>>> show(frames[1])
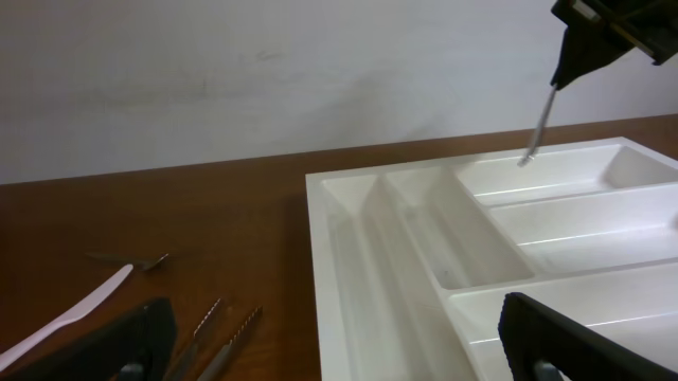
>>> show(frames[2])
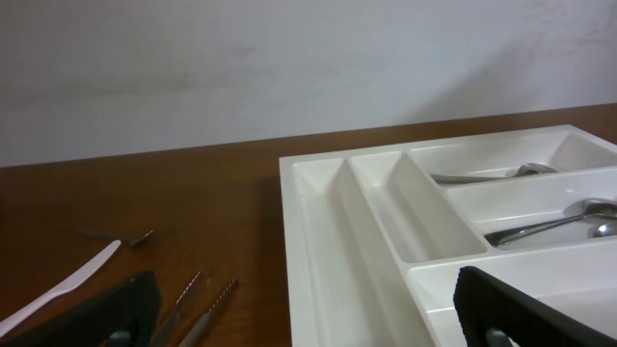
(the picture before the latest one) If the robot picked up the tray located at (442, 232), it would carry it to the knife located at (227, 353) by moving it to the left in the frame.
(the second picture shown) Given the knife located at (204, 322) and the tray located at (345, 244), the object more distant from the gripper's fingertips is the tray.
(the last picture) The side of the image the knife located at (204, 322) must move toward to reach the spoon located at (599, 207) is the right.
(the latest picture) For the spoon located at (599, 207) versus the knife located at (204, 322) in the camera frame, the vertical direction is up.
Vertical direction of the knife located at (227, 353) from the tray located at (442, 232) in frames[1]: down
